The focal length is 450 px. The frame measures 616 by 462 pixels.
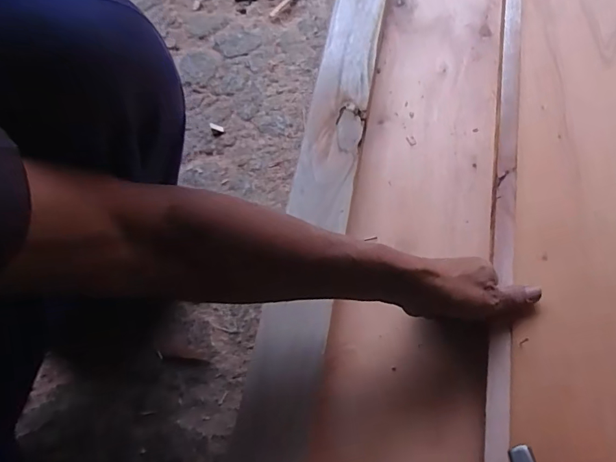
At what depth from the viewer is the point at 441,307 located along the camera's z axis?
1.304ft

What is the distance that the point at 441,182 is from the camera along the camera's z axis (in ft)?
1.776

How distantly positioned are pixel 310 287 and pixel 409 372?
160 mm

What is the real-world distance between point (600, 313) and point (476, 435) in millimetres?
174

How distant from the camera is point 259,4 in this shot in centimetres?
81.9

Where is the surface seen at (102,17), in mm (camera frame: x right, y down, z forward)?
(-109, -117, 280)

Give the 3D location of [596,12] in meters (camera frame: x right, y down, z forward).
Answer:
(0.386, -0.293, 0.556)

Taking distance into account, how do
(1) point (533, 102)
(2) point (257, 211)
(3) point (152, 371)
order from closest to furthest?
1. (2) point (257, 211)
2. (1) point (533, 102)
3. (3) point (152, 371)

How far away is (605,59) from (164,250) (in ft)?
1.857

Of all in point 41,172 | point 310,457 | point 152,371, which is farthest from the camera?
point 152,371

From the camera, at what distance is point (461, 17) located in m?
0.632

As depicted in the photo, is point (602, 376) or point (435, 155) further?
point (435, 155)

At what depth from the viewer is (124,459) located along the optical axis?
541mm

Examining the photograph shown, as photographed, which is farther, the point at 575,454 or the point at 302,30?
the point at 302,30

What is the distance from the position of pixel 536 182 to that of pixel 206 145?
46.8cm

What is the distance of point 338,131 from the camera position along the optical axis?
0.561 meters

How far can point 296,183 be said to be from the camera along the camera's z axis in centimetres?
53.5

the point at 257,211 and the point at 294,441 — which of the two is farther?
the point at 294,441

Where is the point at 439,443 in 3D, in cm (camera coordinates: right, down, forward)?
(12.9, 20.6, 41.3)

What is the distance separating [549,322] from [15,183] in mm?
430

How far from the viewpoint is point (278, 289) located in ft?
1.232

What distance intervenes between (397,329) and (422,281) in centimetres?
11.5

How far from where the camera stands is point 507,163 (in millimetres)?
497
